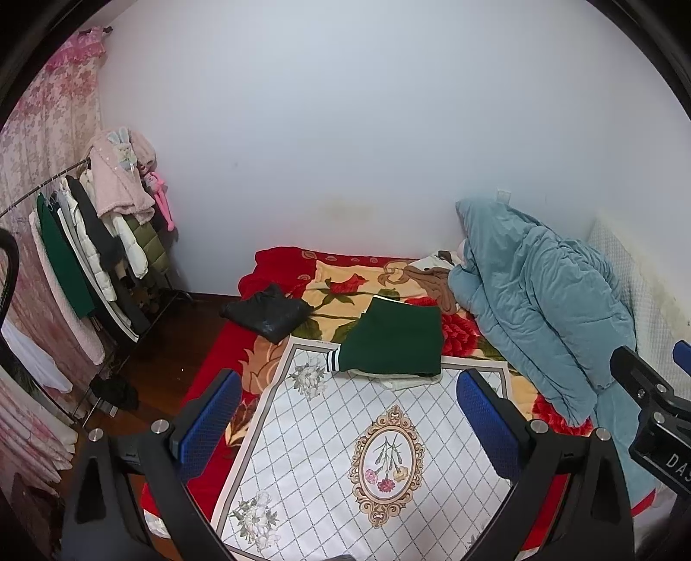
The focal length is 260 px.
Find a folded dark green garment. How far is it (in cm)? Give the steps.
Position in the image: (395, 339)
Edges: (347, 333), (443, 341)
Apparent size = sqrt((443 - 347)**2 + (341 - 333)**2) = 96 px
Actual size ~ 33.0 cm
Depth = focal length * actual size / apparent size = 260 * 33.0 / 96 = 89.4 cm
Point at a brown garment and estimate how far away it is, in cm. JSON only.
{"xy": [434, 281], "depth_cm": 116.7}
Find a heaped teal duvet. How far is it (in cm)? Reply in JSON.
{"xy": [539, 302], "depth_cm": 71.1}
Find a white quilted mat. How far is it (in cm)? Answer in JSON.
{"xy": [345, 465], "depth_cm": 59.6}
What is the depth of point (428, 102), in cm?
85.5
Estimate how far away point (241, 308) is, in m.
1.001
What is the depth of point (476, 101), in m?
0.804
